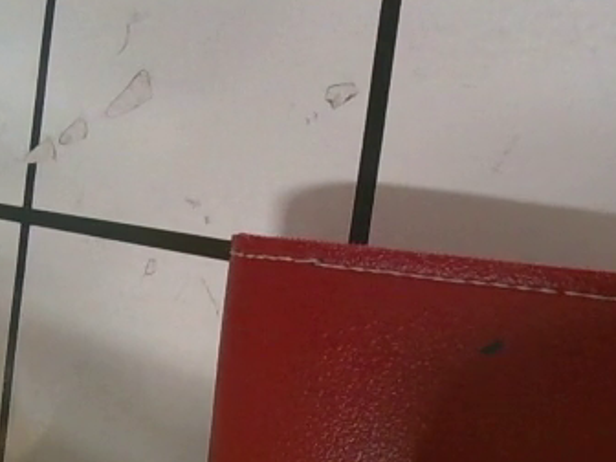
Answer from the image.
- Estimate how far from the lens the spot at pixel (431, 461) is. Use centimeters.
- About 9.1 centimeters from the camera.
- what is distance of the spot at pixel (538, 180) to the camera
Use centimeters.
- Roughly 10.3 centimeters from the viewpoint.
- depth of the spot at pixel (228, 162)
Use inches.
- I'd say 5.6 inches.
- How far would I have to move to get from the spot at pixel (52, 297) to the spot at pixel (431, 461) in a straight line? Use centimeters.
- Approximately 11.5 centimeters.
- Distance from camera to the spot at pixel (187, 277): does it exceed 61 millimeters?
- Yes.
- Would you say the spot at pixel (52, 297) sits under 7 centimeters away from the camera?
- No.
